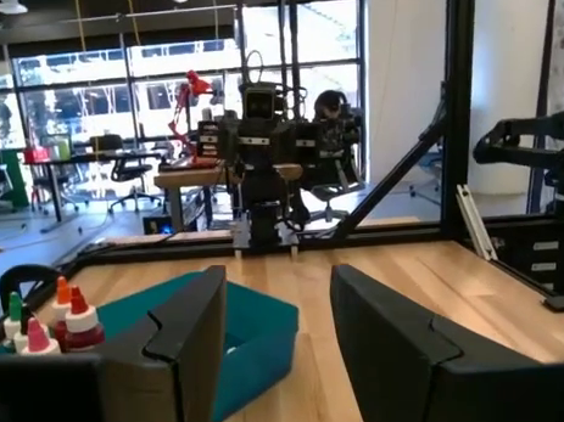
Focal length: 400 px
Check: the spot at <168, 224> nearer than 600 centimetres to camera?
Yes

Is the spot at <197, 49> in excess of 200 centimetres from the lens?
Yes

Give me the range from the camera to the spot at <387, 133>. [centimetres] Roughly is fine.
393

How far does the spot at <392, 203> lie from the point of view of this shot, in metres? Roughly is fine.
3.70

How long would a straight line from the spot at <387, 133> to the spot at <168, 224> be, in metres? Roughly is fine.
2.40

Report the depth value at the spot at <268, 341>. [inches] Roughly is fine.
14

